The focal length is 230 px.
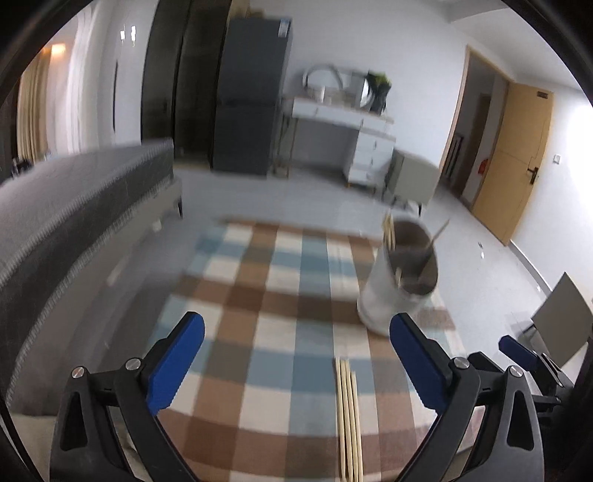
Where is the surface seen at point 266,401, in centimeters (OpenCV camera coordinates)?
(-3.9, 19.5, 25.2)

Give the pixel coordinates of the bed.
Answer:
[74, 215]

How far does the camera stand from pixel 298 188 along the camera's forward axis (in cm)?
177.1

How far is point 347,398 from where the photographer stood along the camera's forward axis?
0.267 m

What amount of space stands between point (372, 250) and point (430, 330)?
0.869 feet

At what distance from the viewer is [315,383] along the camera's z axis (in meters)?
0.283

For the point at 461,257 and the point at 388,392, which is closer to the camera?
the point at 388,392

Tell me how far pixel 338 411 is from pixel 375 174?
6.326 feet

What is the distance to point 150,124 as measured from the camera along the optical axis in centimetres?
155.8

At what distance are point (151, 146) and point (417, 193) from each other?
191.7cm

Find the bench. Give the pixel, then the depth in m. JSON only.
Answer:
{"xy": [282, 304], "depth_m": 0.392}

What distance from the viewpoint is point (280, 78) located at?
1.312 metres

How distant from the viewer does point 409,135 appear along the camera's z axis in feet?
6.247

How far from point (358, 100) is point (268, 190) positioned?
1.263 meters

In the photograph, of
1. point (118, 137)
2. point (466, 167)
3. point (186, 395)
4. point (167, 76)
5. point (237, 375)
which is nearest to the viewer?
point (186, 395)

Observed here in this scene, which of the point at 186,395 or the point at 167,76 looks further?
the point at 167,76

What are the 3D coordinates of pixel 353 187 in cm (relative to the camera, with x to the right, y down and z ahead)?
(53.8, -61.9, 204.5)

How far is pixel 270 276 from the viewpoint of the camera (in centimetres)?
44.6

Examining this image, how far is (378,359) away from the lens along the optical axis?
324mm
